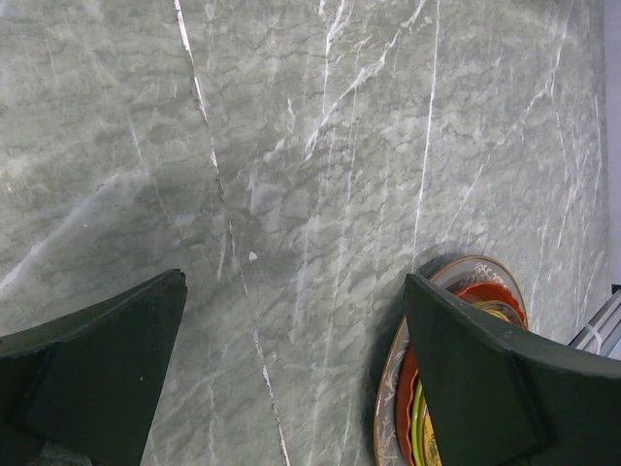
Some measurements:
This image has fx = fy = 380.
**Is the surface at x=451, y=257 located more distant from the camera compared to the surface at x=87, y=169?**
yes

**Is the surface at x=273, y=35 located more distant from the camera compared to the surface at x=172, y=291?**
yes

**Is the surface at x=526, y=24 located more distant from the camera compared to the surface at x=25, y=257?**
yes

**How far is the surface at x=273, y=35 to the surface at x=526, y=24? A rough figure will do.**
12 inches

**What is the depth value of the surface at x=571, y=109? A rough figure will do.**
18 inches

